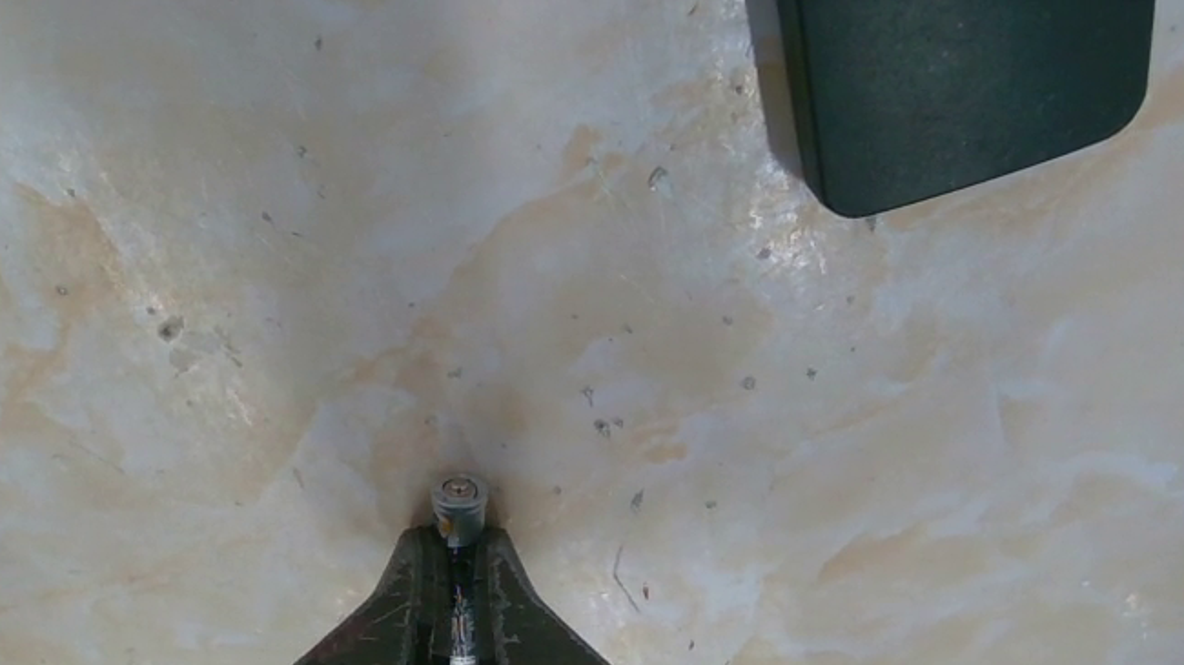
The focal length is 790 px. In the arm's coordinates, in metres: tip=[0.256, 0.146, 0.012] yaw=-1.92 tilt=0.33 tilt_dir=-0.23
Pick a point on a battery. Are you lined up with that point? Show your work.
Battery: at (458, 503)
Going straight down, the gripper lands at: (462, 539)
Offset right in the picture ~ 0.000 m
Offset up in the picture ~ 0.013 m
Picture right, in the arm's axes = (cos(yaw), sin(yaw)) = (cos(-1.92), sin(-1.92)) = (-0.342, -0.940)
Picture up, in the arm's axes = (-sin(yaw), cos(yaw)) = (0.940, -0.342)
Move = offset right * picture right + offset up * picture up = 0.000 * (-0.342, -0.940) + 0.013 * (0.940, -0.342) = (0.012, -0.004) m
Target = tip + move = (0.256, 0.146) + (0.012, -0.004) = (0.268, 0.142) m
Distance to move = sqrt(0.012**2 + (-0.004)**2) = 0.013 m
Lined up (within 0.02 m)? 0.013 < 0.02, so yes
